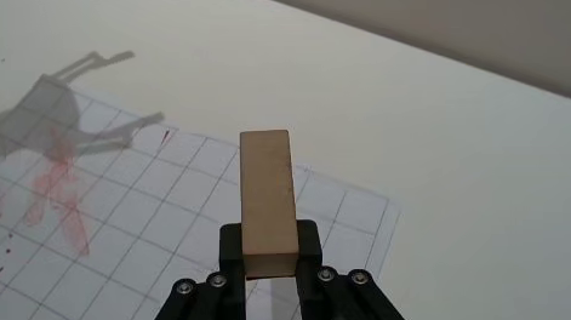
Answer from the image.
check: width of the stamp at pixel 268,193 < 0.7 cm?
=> nope
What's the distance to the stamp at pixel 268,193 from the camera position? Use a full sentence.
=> The estimated depth of the stamp at pixel 268,193 from the camera is 16.2 cm.
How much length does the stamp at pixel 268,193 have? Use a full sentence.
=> The physical length of the stamp at pixel 268,193 comes to roughly 5.0 cm.
